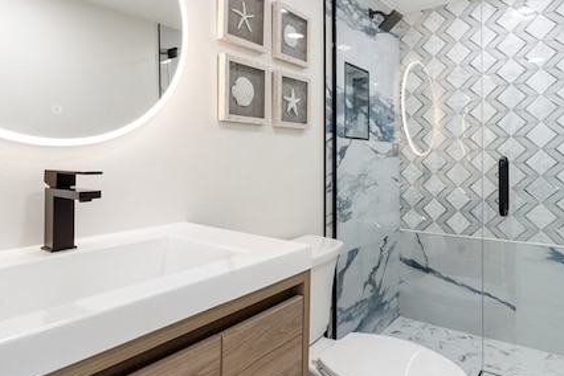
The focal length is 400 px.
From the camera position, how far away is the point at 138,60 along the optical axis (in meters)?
1.27

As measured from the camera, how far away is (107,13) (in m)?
1.20

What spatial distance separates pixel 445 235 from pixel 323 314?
1.13 metres

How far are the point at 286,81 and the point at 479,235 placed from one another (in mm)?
1447

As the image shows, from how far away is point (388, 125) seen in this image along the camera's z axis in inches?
93.3

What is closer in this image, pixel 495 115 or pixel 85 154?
pixel 85 154

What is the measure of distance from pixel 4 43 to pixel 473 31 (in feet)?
7.19

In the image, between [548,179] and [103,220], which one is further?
[548,179]

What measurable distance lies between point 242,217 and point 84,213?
607 millimetres

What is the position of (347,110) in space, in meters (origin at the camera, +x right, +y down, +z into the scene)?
(0.38, -0.44, 2.19)

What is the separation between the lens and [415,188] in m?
2.41

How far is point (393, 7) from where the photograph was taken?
2.35 m

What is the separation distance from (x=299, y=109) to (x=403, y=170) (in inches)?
36.2

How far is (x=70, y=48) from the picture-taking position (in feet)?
3.68

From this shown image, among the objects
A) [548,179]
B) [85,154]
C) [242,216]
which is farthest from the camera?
[548,179]

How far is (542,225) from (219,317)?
2092mm

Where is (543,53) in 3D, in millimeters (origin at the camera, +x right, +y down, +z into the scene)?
(1474, -757, 2070)

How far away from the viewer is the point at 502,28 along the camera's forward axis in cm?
212

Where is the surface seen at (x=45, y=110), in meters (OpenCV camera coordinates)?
(-0.61, -0.21, 1.08)

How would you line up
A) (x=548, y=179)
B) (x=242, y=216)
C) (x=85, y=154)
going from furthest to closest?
(x=548, y=179) > (x=242, y=216) > (x=85, y=154)

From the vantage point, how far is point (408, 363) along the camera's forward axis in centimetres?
143

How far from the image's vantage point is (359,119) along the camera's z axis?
225 centimetres

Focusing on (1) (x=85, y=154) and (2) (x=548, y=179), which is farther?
(2) (x=548, y=179)
